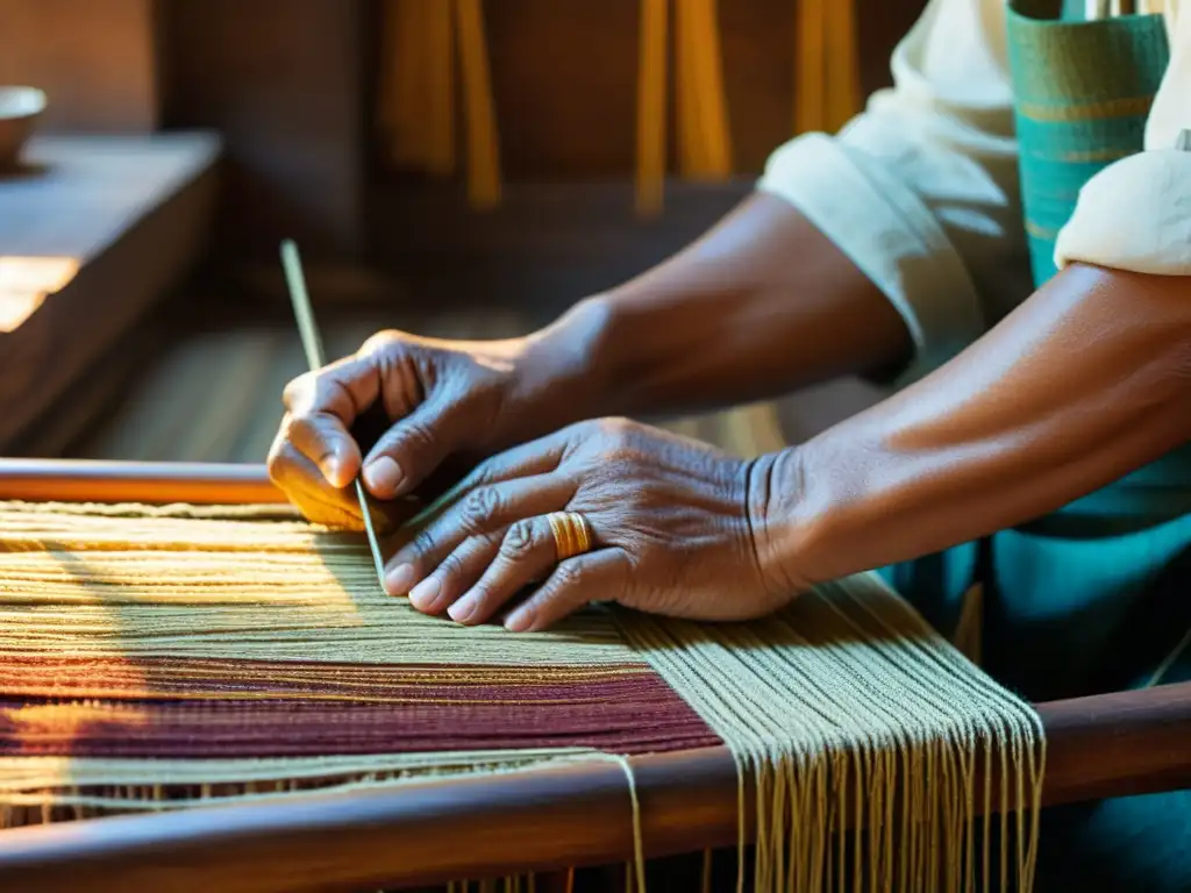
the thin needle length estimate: 165 mm
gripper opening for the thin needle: 6 mm
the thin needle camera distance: 1006 mm
